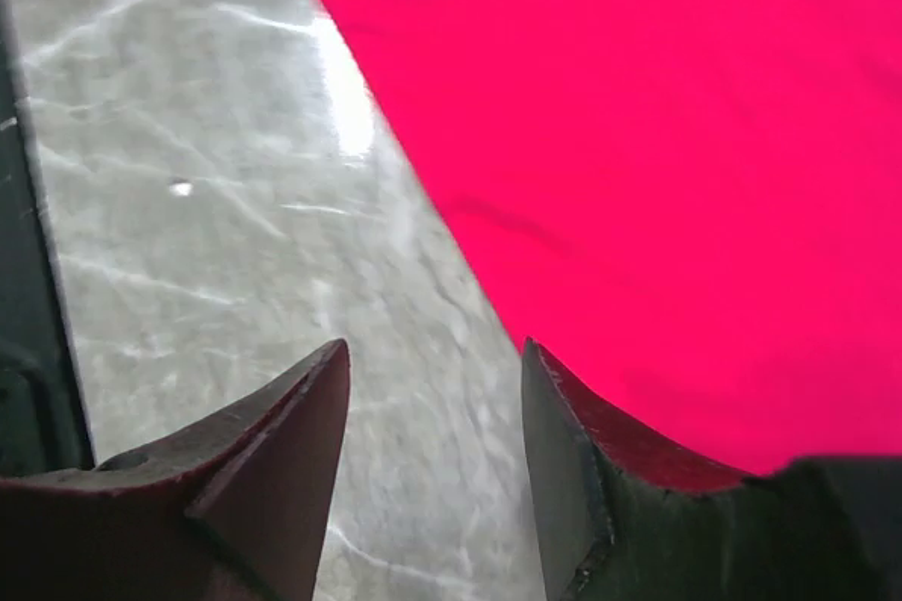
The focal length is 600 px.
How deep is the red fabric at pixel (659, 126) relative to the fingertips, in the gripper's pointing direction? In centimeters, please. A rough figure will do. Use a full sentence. The remaining forward travel before the fingers are even with the red fabric at pixel (659, 126) is 12 cm.
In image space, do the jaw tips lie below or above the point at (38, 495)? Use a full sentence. The jaw tips appear above the point at (38, 495) in the picture.
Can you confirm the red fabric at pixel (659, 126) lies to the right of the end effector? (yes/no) yes
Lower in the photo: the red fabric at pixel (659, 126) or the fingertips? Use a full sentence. In the photo, the fingertips appear lower than the red fabric at pixel (659, 126).
